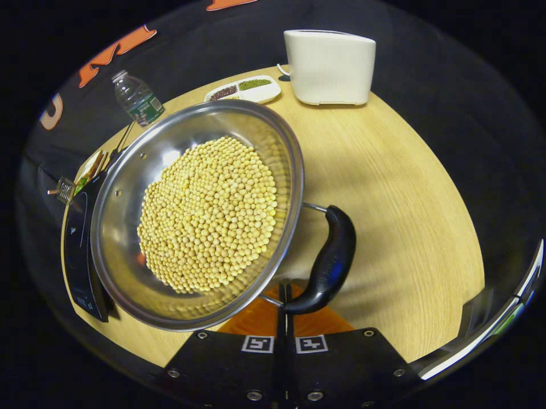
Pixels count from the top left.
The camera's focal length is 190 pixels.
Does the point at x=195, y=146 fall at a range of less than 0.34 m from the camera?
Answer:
Yes.
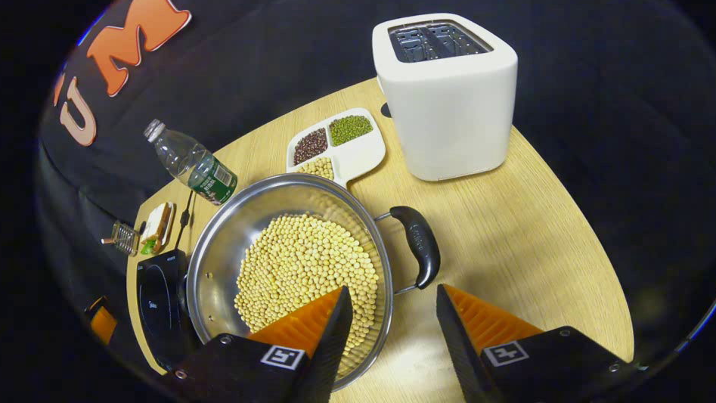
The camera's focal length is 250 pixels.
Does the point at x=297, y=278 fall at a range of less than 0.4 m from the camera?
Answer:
Yes.
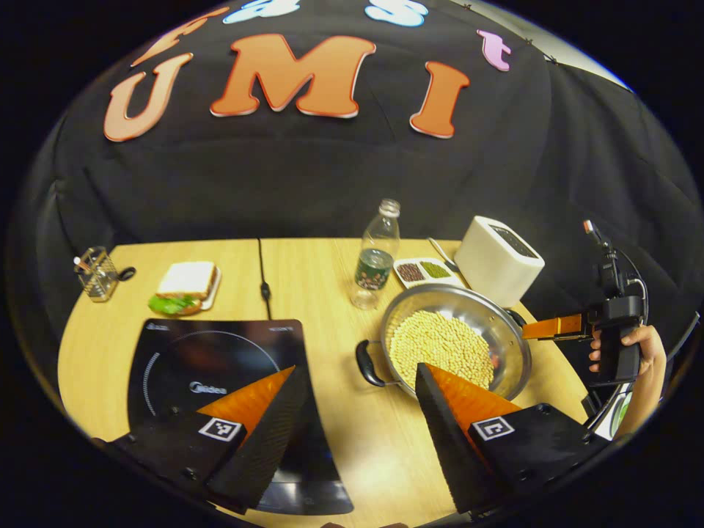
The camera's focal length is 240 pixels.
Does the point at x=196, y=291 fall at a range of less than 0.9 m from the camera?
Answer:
Yes.
